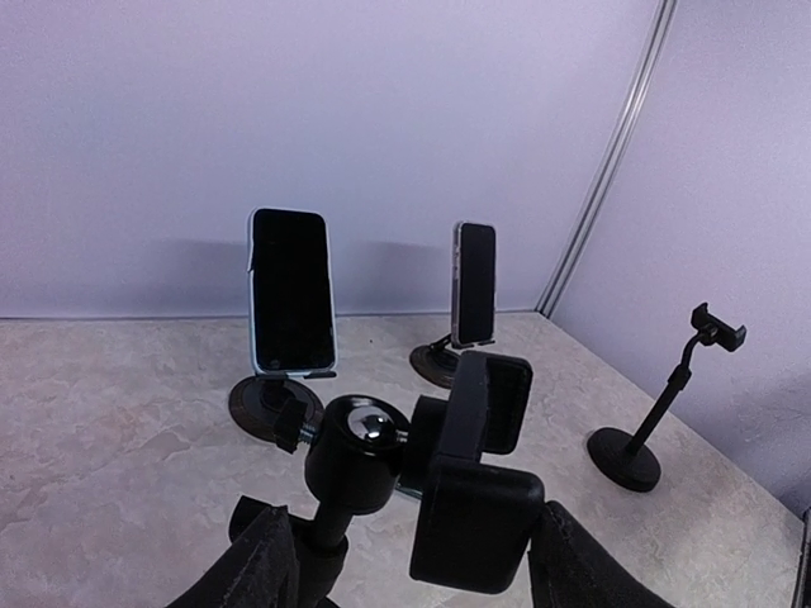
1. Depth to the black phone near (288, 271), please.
0.376 m
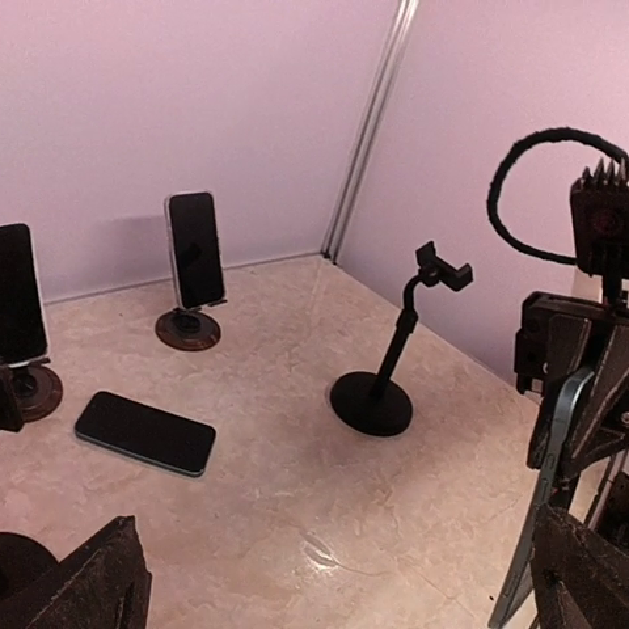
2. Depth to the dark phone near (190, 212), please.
0.556 m
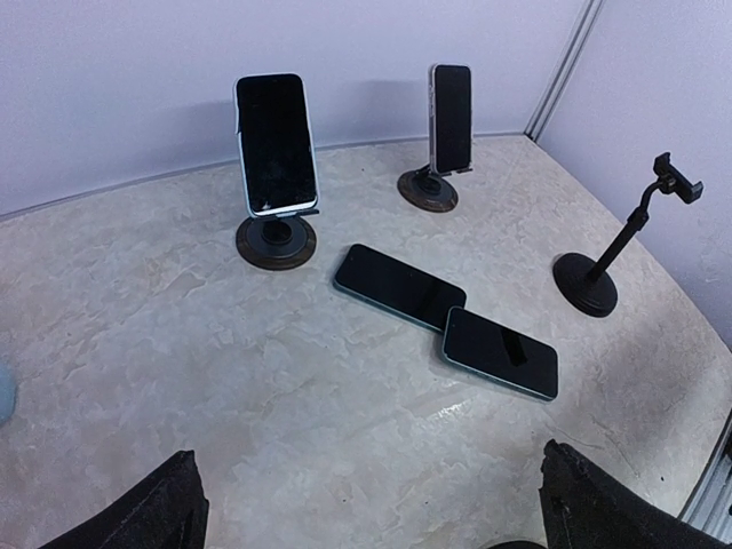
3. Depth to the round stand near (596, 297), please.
0.506 m
